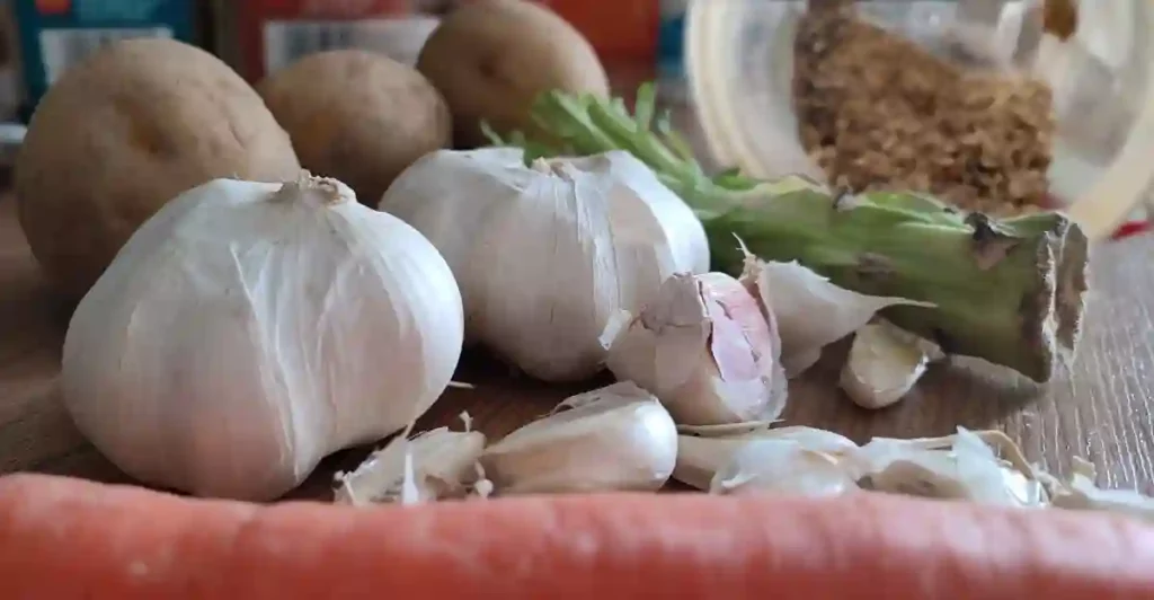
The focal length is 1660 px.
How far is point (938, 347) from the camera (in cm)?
28.0
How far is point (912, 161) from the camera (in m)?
0.37
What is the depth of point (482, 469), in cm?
23.5
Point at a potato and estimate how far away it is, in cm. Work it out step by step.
Position in the image: (135, 150)
Endpoints: (19, 221), (246, 84)
Apparent size = sqrt((246 - 19)^2 + (221 - 84)^2) = 265 px
True size: about 4.5 cm
Depth = focal length * true size / apparent size = 1660 * 4.5 / 265 = 28.2 cm
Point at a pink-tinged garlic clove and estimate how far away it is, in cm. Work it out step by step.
Position in the image: (704, 352)
Endpoints: (630, 319), (784, 389)
Apparent size = sqrt((784 - 630)^2 + (389 - 319)^2) = 169 px
True size: about 2.5 cm
Depth = focal length * true size / apparent size = 1660 * 2.5 / 169 = 24.6 cm
